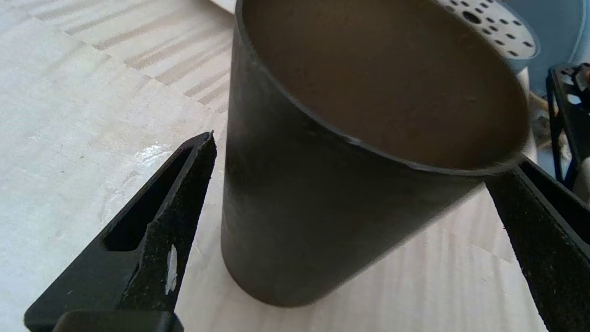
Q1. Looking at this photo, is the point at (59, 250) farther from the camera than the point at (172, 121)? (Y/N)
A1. N

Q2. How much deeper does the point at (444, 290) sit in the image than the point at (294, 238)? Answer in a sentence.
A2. The range offset of the point at (444, 290) beyond the point at (294, 238) is 8.2 centimetres.

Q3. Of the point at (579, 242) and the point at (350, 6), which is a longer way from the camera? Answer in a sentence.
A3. In terms of distance to the camera, between the point at (579, 242) and the point at (350, 6) the larger belongs to the point at (350, 6).

